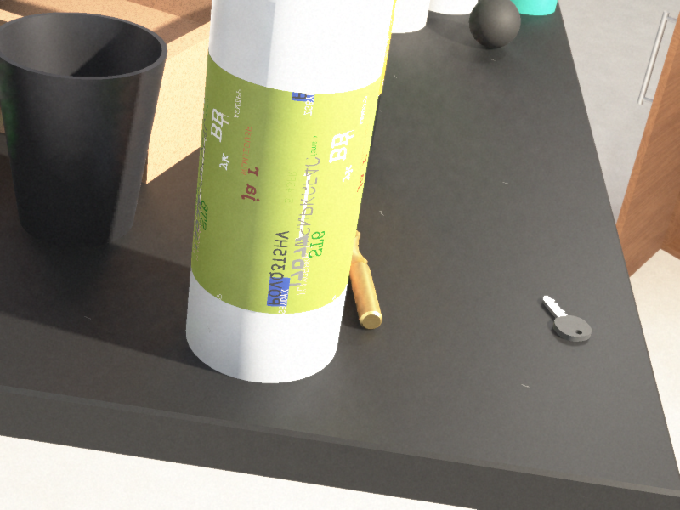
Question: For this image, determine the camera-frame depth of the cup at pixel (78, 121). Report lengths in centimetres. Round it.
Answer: 58 cm.

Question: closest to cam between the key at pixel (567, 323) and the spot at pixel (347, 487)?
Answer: The spot at pixel (347, 487).

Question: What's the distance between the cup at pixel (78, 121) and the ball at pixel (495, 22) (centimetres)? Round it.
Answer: 47 cm.

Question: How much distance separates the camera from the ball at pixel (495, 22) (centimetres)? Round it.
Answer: 95 cm.

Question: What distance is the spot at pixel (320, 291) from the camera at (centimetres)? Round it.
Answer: 54 cm.

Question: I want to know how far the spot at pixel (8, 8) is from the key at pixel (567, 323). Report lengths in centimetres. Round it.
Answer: 52 cm.

